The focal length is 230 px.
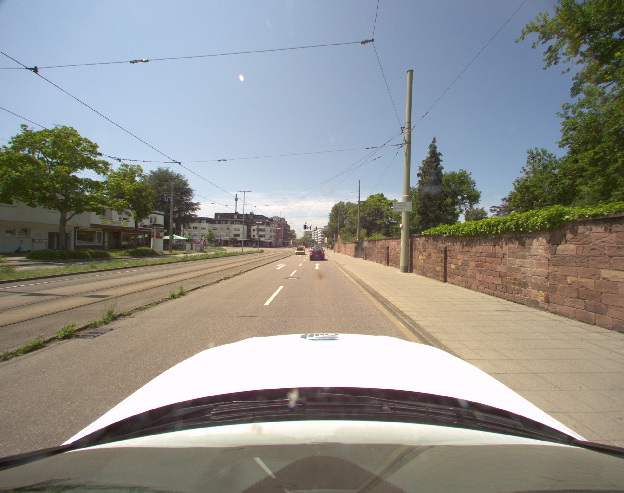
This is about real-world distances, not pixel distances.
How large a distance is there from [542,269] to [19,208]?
37738 millimetres

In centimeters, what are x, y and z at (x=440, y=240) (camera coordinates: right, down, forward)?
(497, -17, 933)

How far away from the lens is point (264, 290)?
8009mm

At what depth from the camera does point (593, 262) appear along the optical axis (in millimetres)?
4141

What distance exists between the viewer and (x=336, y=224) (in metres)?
62.3

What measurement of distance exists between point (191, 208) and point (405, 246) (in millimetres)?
56989

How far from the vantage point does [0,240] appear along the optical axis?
22.4 m

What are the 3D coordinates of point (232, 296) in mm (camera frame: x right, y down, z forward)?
(-2484, 1498, 6888)

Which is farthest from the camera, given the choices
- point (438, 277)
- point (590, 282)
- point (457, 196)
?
point (457, 196)

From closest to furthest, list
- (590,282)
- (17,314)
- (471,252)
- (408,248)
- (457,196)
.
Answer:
(590,282), (17,314), (471,252), (408,248), (457,196)

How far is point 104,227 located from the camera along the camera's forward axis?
33.4m

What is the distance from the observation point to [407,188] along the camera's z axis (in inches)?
478

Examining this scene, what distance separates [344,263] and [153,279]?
12.2 metres

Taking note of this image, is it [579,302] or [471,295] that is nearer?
[579,302]

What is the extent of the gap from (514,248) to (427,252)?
4.64 metres

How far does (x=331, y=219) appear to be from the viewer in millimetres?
65324

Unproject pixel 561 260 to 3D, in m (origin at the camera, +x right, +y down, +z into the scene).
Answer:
(4.91, 0.31, 4.67)

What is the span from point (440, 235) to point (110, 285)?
12573 mm

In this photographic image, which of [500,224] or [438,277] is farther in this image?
[438,277]

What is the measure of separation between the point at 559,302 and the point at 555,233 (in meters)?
1.38

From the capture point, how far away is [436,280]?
362 inches

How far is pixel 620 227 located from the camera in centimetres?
376

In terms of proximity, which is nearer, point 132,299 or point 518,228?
point 518,228
